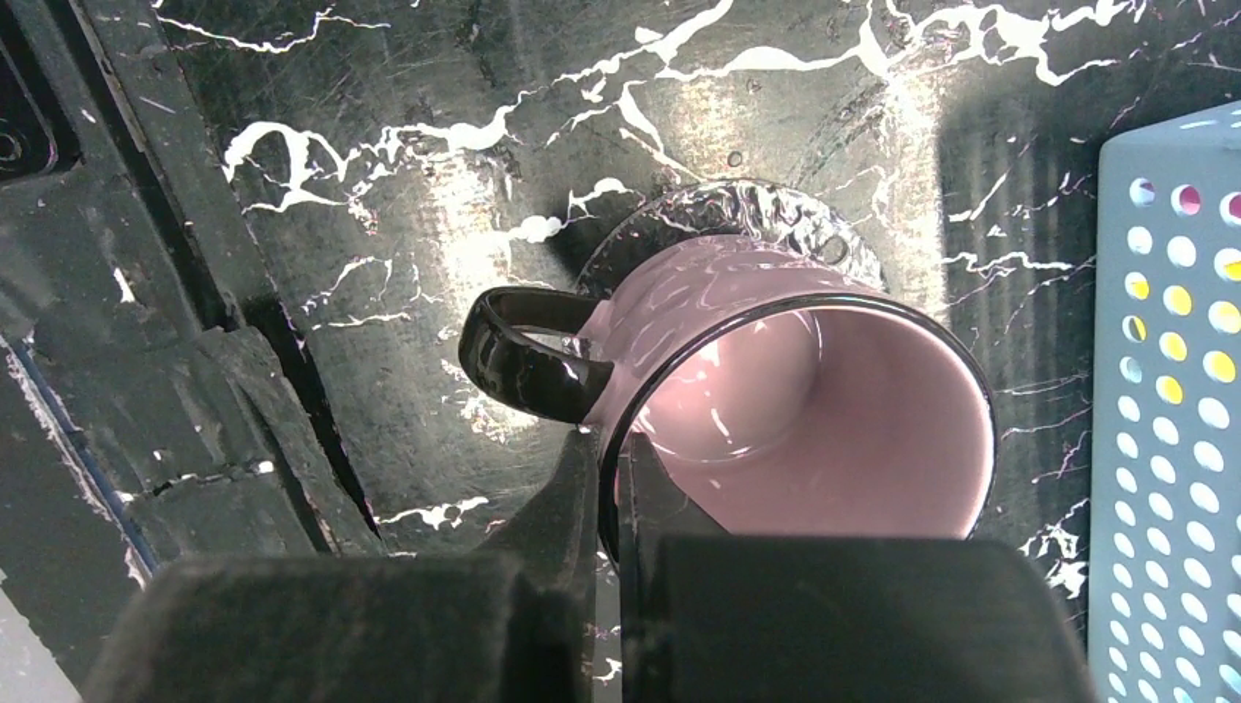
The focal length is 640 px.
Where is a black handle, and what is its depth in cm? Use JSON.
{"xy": [545, 381], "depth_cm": 13.4}
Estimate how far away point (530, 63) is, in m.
0.188
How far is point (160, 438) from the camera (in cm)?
22.9
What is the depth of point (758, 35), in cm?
18.8
